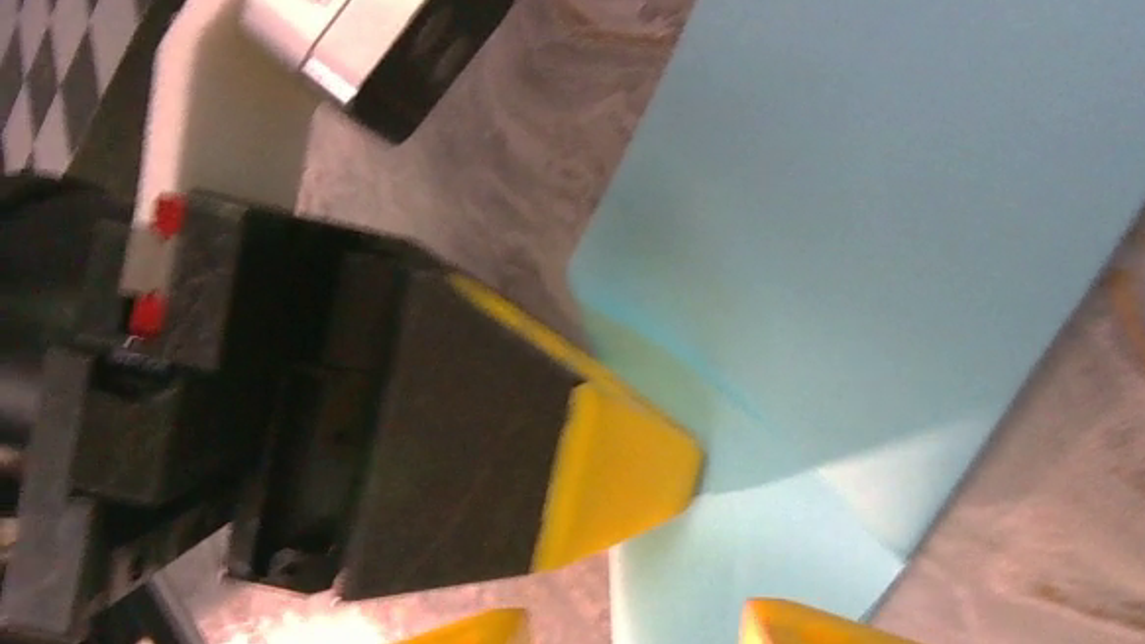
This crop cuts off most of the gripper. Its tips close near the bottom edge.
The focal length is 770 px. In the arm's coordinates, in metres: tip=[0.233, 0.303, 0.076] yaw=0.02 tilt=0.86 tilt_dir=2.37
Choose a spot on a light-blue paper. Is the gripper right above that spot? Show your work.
Light-blue paper: pixel (935, 83)
Spot straight below the gripper: (849, 574)
Offset right in the image ≈ 0.023 m
Offset up in the image ≈ 0.087 m
Image right, in the arm's axes = (cos(yaw), sin(yaw)) = (cos(0.02), sin(0.02)) = (1.000, 0.020)
Image up, in the arm's axes = (-sin(yaw), cos(yaw)) = (-0.020, 1.000)
Move = offset right × image right + offset up × image up = 0.023 × (1.000, 0.020) + 0.087 × (-0.020, 1.000) = (0.021, 0.087) m
Goal = tip + move = (0.233, 0.303) + (0.021, 0.087) = (0.254, 0.390) m
Length of the move = √(0.021² + 0.087²) = 0.089 m
Lined up (within 0.02 m)? 0.089 ≥ 0.02, so no
